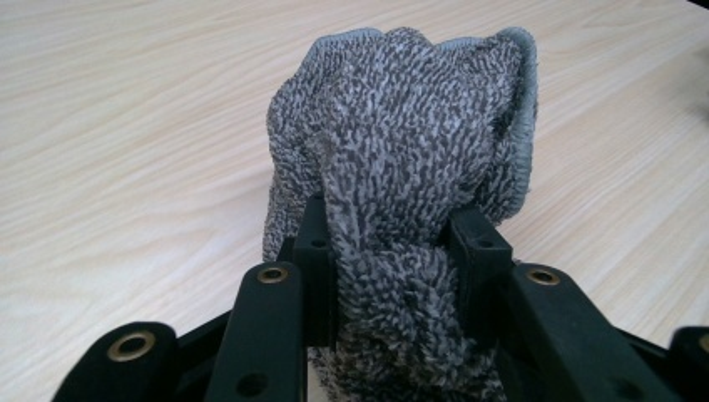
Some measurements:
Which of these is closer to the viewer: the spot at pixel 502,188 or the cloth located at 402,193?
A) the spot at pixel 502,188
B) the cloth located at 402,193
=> B
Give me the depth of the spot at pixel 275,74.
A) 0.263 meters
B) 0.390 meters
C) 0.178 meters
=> A
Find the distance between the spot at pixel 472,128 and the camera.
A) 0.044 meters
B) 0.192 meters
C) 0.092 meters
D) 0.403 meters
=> C
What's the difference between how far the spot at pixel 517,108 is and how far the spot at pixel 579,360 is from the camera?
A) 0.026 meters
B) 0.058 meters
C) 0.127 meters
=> B
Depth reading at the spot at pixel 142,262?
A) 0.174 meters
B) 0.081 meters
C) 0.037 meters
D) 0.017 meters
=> A
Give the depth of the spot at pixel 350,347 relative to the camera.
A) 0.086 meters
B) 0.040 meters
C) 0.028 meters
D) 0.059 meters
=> A
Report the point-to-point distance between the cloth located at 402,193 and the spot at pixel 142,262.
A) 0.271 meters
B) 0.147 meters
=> B
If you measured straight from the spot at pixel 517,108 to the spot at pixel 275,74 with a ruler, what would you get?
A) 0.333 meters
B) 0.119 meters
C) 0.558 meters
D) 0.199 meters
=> D
